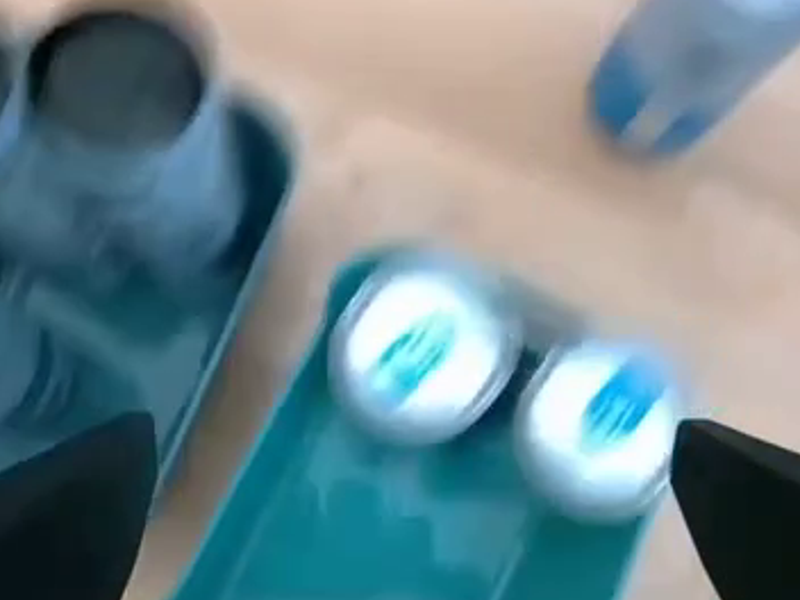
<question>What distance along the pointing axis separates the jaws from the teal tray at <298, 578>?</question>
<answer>16.8 centimetres</answer>
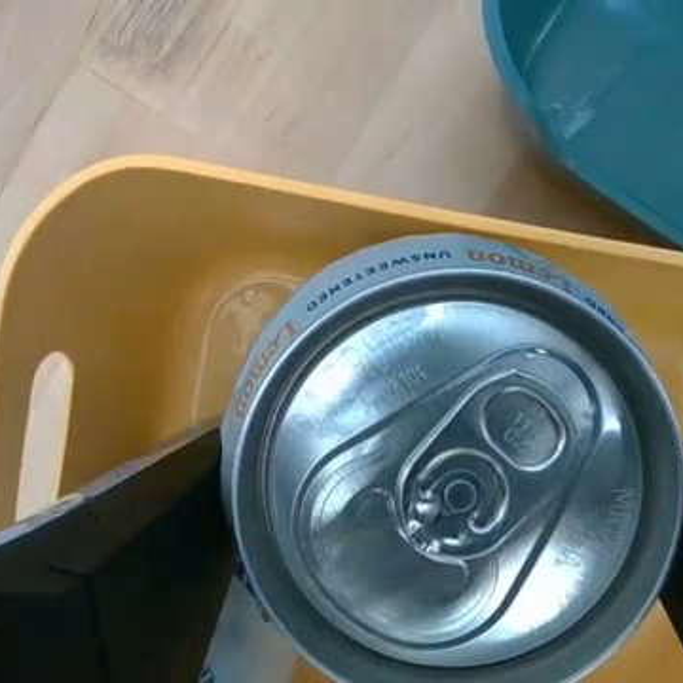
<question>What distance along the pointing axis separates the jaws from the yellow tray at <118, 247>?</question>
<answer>5.5 centimetres</answer>
